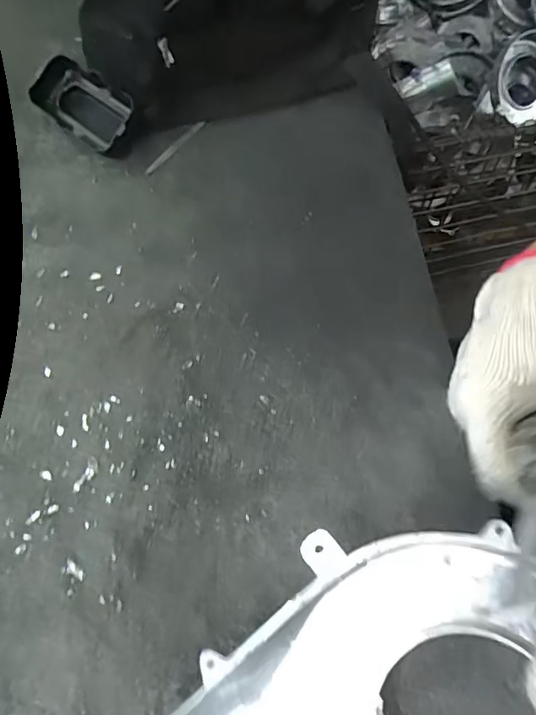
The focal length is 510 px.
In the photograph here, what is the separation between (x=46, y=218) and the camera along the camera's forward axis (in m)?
0.400

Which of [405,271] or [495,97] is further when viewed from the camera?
[495,97]

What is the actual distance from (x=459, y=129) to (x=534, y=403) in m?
0.738

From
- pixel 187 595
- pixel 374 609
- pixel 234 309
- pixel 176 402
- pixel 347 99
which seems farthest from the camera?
pixel 347 99

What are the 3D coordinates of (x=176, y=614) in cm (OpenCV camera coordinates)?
(-4.9, 13.7, 27.2)

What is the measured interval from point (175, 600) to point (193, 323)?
176mm

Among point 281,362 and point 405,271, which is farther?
point 405,271

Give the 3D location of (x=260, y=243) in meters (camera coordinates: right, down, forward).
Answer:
(-0.006, -0.089, 0.396)

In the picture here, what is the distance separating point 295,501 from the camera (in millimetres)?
297

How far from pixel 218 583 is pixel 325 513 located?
2.79 inches

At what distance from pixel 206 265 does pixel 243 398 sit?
11.1 cm

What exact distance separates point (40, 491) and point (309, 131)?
14.09 inches

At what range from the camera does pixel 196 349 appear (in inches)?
13.71

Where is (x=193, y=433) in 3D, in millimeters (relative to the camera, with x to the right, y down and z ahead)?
(-47, 48, 318)

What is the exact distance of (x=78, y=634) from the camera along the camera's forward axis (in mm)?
268

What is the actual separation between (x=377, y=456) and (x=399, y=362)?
68mm

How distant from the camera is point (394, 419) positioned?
32.2cm

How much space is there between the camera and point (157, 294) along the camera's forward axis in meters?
0.367

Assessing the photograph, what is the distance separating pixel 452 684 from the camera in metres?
0.255

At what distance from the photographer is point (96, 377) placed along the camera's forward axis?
13.29 inches

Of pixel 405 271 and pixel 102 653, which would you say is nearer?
pixel 102 653

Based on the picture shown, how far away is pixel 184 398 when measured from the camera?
0.329 metres

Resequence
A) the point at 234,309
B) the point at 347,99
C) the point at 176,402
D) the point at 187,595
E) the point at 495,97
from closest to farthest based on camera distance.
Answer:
the point at 187,595 < the point at 176,402 < the point at 234,309 < the point at 347,99 < the point at 495,97
